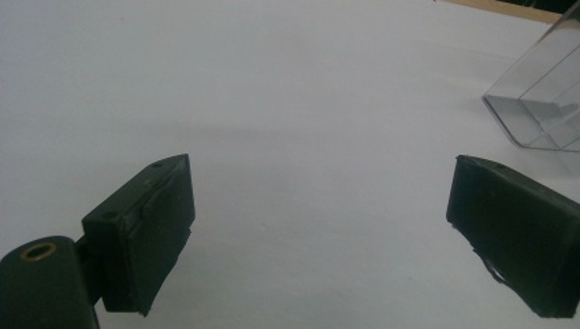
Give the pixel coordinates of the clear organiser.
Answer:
(541, 103)

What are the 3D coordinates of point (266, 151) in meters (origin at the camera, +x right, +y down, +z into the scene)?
(-0.012, -0.007, 0.157)

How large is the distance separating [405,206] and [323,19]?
0.185 m

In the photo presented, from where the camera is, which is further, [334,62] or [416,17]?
[416,17]

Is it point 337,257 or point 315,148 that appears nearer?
point 337,257

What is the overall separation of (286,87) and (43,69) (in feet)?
0.435

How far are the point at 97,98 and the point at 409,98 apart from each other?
0.204 m

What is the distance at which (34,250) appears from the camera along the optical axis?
0.191 ft

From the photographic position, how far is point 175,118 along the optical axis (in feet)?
0.510

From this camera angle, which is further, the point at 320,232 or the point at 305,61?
the point at 305,61

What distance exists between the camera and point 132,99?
15.6cm

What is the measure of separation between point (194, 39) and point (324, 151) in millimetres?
118

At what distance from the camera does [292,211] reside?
0.457 ft

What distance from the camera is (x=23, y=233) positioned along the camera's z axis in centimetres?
10.8

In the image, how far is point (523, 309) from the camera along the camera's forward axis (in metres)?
0.140

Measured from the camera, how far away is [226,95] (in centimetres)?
17.5

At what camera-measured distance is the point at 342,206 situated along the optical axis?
14.9 cm

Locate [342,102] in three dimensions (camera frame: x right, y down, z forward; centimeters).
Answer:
(3.6, -4.1, 19.9)
